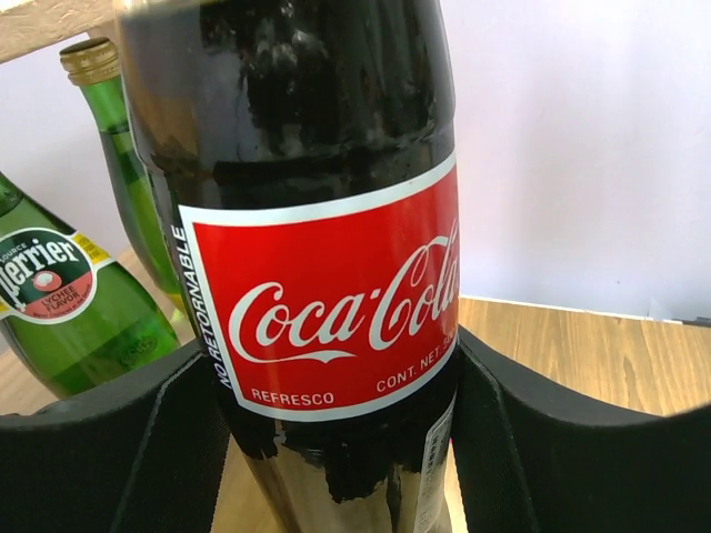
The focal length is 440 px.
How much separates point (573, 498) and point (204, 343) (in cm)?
7.1

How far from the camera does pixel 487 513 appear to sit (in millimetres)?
90

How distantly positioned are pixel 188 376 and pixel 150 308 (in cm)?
16.6

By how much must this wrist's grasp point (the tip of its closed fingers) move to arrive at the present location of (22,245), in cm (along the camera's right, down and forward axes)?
(-13.7, -3.0, 3.4)

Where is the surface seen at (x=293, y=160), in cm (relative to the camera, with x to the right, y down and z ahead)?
(-1.0, -1.6, 6.4)

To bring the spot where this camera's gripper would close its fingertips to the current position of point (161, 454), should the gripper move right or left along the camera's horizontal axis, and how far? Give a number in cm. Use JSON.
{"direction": "left", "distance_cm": 3.2}

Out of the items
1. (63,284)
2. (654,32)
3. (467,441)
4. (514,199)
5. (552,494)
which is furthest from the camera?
(514,199)

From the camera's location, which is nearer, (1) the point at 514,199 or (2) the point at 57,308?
(2) the point at 57,308

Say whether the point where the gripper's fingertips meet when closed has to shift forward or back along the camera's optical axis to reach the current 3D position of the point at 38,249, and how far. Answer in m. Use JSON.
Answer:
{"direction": "forward", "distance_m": 0.037}

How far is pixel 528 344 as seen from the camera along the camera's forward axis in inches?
20.31

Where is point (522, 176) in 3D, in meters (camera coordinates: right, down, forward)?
(0.191, -0.111, 0.504)

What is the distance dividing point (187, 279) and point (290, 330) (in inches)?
0.88

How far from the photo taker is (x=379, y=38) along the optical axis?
0.064 meters

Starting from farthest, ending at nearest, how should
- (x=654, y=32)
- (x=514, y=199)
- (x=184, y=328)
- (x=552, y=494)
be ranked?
(x=514, y=199), (x=654, y=32), (x=184, y=328), (x=552, y=494)

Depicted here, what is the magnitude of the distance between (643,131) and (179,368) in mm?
493

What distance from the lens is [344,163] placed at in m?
0.066

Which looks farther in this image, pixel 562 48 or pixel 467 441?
pixel 562 48

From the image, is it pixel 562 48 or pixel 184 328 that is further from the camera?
pixel 562 48

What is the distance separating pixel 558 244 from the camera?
0.549m

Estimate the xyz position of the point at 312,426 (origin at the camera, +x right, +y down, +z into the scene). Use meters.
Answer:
(-0.009, 0.031, 0.086)

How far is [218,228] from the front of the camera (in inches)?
2.76

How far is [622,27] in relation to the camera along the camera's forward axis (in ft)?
1.246

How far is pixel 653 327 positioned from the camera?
0.504 metres

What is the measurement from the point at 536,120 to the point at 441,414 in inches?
17.25

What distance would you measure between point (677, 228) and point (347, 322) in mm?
546

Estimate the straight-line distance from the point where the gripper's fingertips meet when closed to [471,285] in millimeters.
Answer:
518

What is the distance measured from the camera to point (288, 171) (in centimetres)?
6.5
